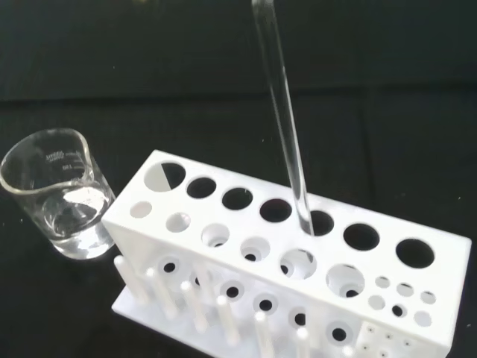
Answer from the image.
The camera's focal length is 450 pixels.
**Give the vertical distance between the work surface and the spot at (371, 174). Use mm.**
0 millimetres

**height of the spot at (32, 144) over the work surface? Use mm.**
90 millimetres

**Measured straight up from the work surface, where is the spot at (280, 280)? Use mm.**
88 millimetres

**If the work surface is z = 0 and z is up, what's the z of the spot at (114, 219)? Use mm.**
86 millimetres

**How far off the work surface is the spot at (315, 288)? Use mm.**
88 millimetres

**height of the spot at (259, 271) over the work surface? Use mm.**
87 millimetres

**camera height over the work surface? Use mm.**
332 millimetres

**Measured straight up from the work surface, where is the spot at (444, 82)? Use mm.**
0 millimetres

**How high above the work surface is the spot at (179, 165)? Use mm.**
85 millimetres

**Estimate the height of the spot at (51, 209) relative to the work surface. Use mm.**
68 millimetres

